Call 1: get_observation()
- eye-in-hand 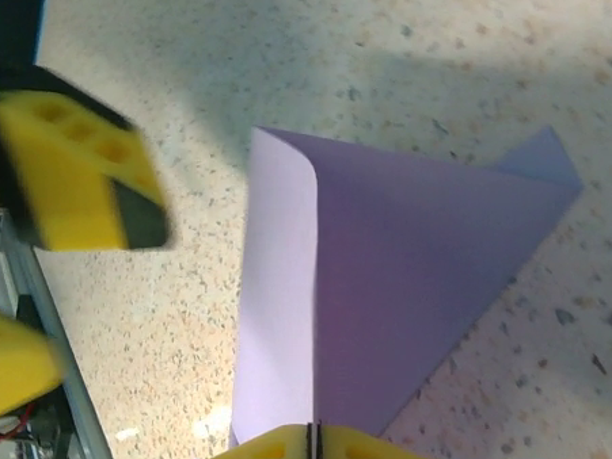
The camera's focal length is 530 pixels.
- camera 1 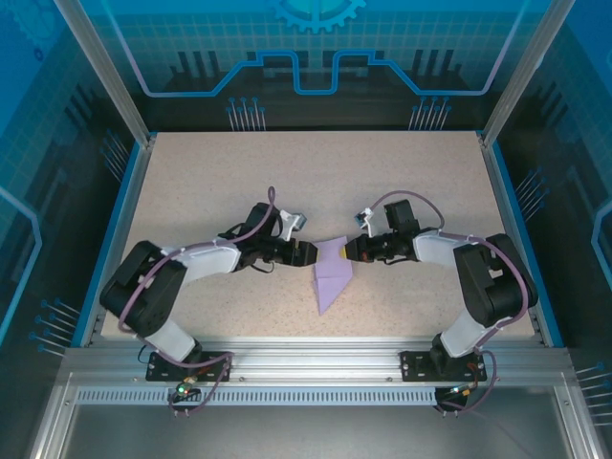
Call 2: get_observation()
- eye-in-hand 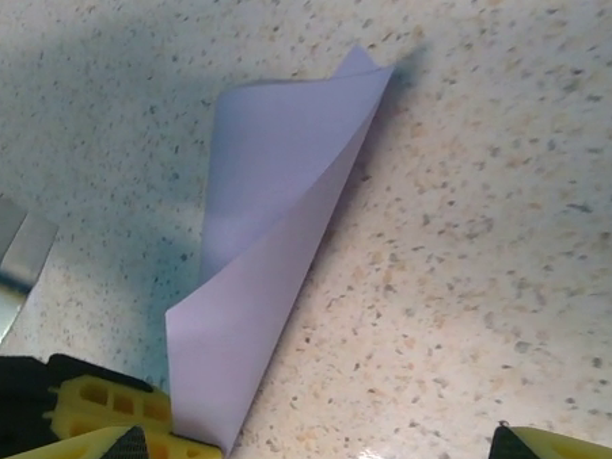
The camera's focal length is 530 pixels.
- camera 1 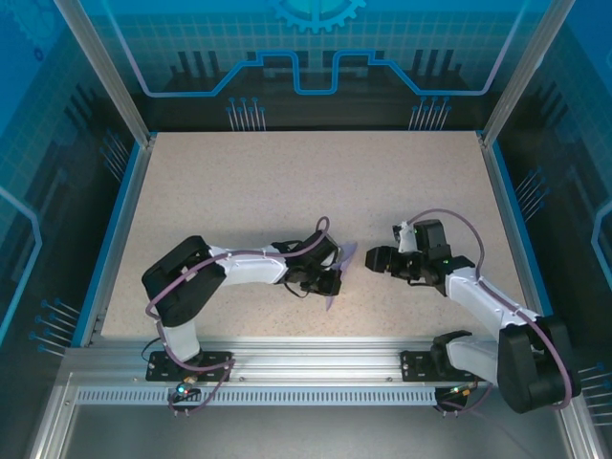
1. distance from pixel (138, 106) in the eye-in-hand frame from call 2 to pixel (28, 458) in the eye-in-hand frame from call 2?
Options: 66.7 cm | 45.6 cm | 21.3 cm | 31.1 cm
21.3 cm
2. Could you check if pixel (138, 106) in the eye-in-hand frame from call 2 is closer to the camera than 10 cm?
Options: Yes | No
No
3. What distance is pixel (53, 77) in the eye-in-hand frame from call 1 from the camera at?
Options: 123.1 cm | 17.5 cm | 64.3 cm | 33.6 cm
17.5 cm
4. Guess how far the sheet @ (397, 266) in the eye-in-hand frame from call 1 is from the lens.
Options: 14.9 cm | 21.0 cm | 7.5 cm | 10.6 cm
10.6 cm
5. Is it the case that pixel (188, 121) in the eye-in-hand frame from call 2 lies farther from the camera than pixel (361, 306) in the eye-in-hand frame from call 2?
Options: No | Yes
Yes
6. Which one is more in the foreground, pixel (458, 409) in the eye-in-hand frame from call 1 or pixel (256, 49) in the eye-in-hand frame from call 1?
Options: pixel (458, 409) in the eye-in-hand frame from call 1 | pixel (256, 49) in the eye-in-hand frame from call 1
pixel (458, 409) in the eye-in-hand frame from call 1
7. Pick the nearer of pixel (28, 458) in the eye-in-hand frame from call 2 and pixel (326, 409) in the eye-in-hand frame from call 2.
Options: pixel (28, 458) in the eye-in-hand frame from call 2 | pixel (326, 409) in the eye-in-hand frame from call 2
pixel (28, 458) in the eye-in-hand frame from call 2
